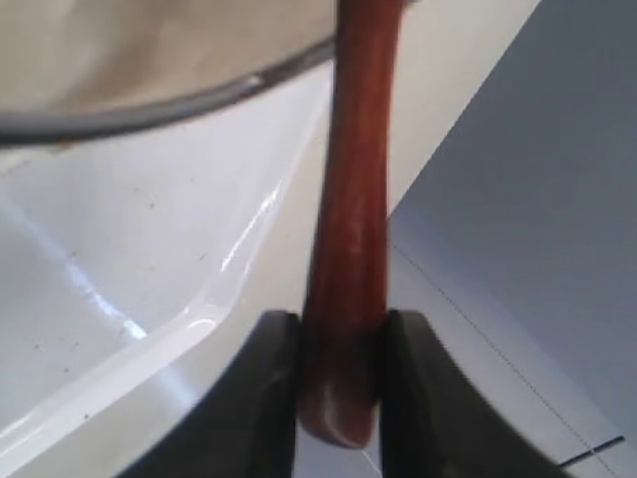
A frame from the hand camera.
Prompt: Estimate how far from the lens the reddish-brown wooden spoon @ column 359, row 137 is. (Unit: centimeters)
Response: It's 9.8 cm away.

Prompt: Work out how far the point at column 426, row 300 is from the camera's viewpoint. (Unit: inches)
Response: Maybe 40.6 in.

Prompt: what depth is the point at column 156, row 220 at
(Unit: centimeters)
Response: 26.0 cm or so.

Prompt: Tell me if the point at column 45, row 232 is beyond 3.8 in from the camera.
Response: Yep.

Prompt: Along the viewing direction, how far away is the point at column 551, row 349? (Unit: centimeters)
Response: Maybe 90.2 cm.

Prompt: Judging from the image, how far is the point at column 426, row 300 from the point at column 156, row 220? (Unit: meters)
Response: About 0.808 m, straight-line.

